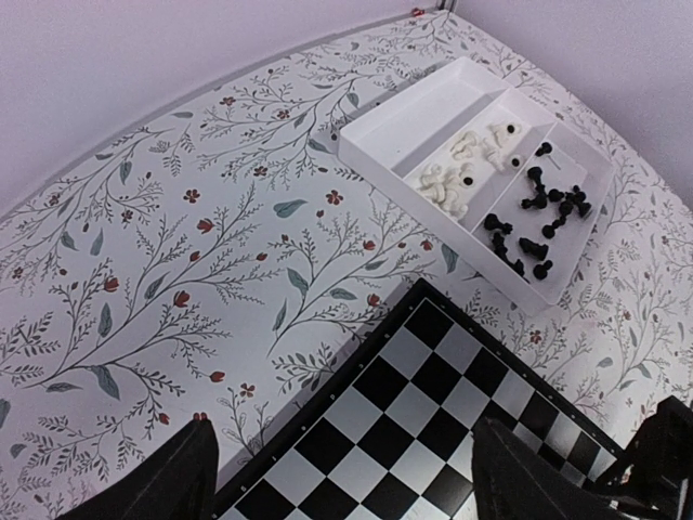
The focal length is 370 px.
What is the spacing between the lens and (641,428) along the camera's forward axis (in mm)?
186

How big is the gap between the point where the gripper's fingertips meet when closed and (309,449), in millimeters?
168

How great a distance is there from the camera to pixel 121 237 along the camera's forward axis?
31.3 cm

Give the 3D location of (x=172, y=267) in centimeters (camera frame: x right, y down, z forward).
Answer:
(-15.2, 1.1, 30.6)

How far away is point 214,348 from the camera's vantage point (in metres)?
0.278

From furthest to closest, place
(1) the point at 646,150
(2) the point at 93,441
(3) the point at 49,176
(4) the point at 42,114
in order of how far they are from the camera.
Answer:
(1) the point at 646,150 > (3) the point at 49,176 > (4) the point at 42,114 > (2) the point at 93,441

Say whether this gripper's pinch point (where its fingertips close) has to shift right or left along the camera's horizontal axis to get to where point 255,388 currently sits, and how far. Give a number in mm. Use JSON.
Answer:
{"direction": "left", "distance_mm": 69}

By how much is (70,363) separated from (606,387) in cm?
50.6

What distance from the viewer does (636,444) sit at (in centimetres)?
18.6

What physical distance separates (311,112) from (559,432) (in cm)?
41.9

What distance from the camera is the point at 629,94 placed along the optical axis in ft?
1.515

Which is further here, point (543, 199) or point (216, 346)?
point (543, 199)

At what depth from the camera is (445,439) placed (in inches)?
9.73

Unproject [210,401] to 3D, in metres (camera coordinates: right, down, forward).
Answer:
(-0.103, 0.113, 0.258)

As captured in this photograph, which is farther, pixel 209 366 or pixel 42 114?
pixel 42 114

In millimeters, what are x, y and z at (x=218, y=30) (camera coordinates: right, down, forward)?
(-157, -282, 389)

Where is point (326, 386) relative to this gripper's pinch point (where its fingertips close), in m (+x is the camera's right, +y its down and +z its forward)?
(-0.013, 0.045, 0.166)

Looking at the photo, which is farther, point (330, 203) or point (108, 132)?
point (108, 132)

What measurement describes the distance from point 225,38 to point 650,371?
654 mm

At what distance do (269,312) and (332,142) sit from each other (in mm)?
200

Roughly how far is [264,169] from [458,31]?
1.533 ft

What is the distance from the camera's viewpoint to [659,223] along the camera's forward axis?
1.333ft

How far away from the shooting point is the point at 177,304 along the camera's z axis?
0.291 m

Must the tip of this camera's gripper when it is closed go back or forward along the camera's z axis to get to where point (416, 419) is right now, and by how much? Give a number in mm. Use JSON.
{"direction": "forward", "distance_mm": 159}

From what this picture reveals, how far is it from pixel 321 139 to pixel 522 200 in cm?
23.4

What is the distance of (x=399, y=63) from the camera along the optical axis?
48.1 centimetres

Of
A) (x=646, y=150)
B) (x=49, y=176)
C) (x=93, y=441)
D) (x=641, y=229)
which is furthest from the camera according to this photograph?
(x=646, y=150)
